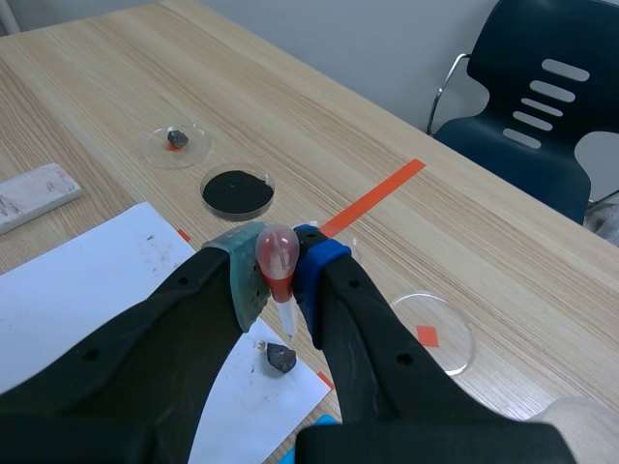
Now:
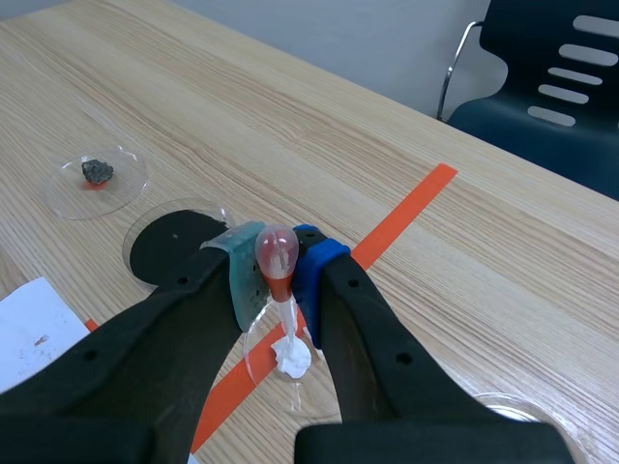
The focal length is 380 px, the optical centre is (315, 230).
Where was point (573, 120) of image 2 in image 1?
[538, 143]
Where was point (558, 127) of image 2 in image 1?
[526, 148]
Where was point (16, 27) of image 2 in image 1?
[102, 24]
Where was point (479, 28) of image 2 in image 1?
[467, 59]
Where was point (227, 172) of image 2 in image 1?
[266, 149]
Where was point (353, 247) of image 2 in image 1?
[349, 205]
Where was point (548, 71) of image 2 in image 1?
[521, 100]
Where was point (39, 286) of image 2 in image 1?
[144, 207]
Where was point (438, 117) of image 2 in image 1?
[428, 129]
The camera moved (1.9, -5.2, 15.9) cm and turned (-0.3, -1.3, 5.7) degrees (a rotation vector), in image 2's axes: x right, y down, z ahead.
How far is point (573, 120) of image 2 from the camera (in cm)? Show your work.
Match in image 1: (538, 143)
Lens distortion: small
Corrected for the turn = (538, 143) rotated by (0.3, 1.3, -5.7) degrees = (540, 117)
Disparity in x = 540 − 573 = -33 px
Pixels from centre = 540 − 315 = 225 px
Depth = (focal length × move right − pixels from centre × move ahead) ÷ disparity = (380 × 1.9 − 225 × 15.9) ÷ (-33) = (722 − 3577.5) ÷ (-33) = -2855.5 ÷ (-33) = 86.5 cm
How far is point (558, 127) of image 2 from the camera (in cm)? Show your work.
Match in image 1: (526, 148)
Lens distortion: small
Corrected for the turn = (526, 148) rotated by (0.3, 1.3, -5.7) degrees = (528, 124)
Disparity in x = 528 − 558 = -30 px
Pixels from centre = 528 − 315 = 213 px
Depth = (focal length × move right − pixels from centre × move ahead) ÷ disparity = (380 × 1.9 − 213 × 15.9) ÷ (-30) = (722 − 3386.7) ÷ (-30) = -2664.7 ÷ (-30) = 88.8 cm
